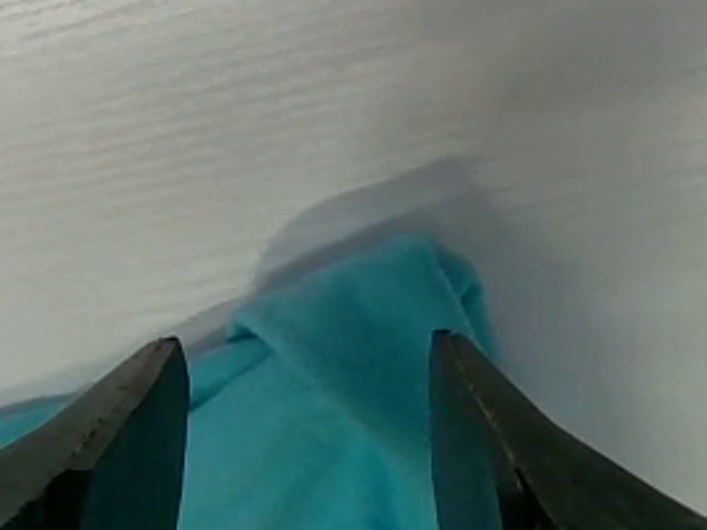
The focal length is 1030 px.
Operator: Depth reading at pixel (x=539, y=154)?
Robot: approximately 18.6 cm
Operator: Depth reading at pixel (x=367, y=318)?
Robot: approximately 18.7 cm
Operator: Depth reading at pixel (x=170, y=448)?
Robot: approximately 12.8 cm
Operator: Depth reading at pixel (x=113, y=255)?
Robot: approximately 21.6 cm
